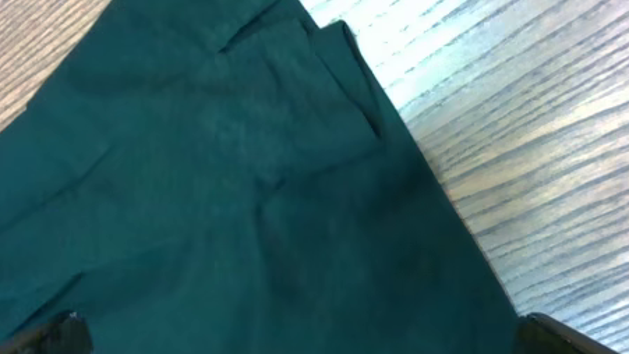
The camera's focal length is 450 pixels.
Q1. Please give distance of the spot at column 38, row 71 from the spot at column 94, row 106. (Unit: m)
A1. 0.048 meters

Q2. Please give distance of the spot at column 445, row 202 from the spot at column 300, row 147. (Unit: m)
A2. 0.073 meters

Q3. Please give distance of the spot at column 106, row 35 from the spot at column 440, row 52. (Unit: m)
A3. 0.166 meters

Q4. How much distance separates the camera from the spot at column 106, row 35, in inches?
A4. 9.0 inches

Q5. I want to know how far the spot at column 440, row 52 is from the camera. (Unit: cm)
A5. 20.4 centimeters

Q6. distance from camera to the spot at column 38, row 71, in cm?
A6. 24.8 centimeters

